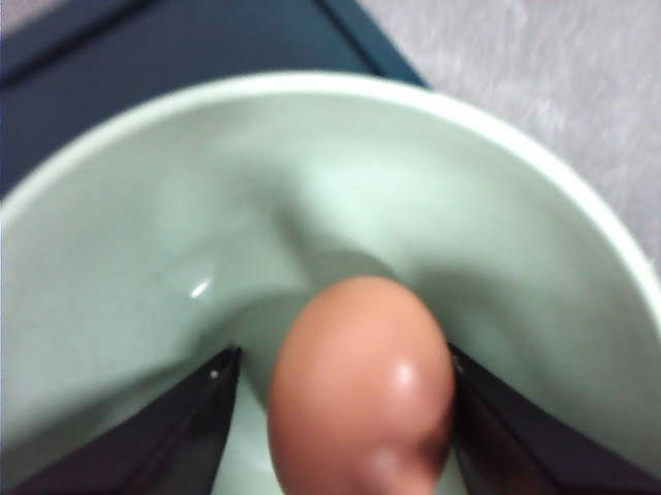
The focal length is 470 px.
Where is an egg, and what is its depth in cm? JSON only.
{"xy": [362, 394], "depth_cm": 9.2}
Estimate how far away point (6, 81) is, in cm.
14.2
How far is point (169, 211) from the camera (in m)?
0.111
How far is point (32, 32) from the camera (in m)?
0.143
